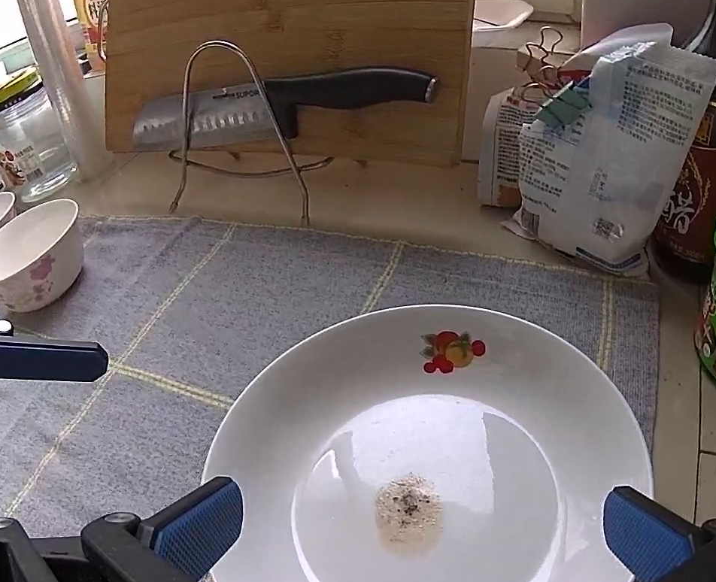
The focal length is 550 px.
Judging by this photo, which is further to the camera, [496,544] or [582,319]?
[582,319]

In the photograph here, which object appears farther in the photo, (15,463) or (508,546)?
(15,463)

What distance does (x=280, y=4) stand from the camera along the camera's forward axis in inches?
15.09

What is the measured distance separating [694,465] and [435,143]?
256mm

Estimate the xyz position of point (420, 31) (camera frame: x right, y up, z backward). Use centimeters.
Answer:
(3.8, 17.5, -34.7)

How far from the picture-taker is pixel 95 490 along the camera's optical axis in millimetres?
275

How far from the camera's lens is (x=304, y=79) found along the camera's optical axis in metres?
0.373

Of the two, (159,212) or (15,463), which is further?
(159,212)

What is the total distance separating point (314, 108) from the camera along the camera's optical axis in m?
0.392

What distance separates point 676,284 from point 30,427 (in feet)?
1.432

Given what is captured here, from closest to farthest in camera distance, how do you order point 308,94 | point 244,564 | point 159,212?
point 244,564
point 308,94
point 159,212

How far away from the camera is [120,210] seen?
518 mm

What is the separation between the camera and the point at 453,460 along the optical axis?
9.26 inches

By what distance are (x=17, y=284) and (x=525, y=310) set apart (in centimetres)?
36.7

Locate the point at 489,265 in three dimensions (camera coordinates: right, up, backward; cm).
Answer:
(8.5, 1.7, -35.9)

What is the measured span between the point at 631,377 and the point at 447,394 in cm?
10.4

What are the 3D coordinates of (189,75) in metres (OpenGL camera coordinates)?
(-0.136, 0.172, -0.408)

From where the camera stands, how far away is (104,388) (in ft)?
1.095

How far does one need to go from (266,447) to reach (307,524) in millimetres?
39

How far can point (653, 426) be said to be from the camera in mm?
248

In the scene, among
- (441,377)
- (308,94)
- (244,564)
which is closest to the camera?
(244,564)

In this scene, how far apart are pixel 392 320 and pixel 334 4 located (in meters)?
0.244

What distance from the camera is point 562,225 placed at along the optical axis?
0.339 meters
